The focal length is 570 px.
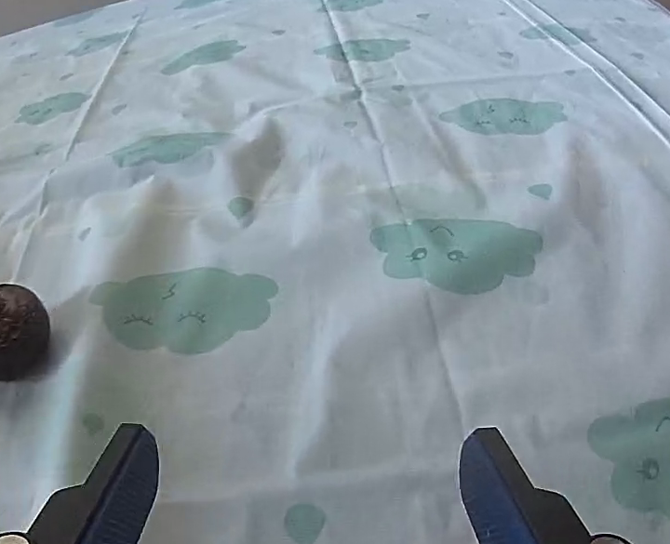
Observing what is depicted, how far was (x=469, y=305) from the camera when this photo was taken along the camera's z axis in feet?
0.667

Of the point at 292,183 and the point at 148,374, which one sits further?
the point at 292,183

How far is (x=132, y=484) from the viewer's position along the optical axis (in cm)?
9.7

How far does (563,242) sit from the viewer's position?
223mm

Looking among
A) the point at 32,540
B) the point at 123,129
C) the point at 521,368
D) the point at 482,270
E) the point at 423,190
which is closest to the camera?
the point at 32,540

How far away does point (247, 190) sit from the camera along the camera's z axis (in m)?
0.268

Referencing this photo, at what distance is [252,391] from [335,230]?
0.084 metres

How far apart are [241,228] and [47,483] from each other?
134 mm

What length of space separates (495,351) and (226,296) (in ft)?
0.336

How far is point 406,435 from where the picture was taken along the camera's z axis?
168 millimetres

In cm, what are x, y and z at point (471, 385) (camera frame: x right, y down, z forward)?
(4.4, 3.6, 17.8)

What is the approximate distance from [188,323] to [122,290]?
0.124 feet

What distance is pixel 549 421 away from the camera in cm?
16.5

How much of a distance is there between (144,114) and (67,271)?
0.481ft

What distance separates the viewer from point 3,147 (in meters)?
0.344

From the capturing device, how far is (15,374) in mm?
192

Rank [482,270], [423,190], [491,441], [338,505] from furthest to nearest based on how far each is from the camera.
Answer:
[423,190] → [482,270] → [338,505] → [491,441]

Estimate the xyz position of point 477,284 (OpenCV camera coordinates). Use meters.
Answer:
(0.054, 0.004, 0.211)

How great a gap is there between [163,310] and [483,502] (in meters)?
0.151

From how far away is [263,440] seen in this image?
6.71 inches

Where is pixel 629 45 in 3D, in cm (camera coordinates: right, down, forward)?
(23.1, -17.7, 37.9)

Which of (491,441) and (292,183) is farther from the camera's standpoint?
(292,183)

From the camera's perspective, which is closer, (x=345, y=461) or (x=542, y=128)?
(x=345, y=461)
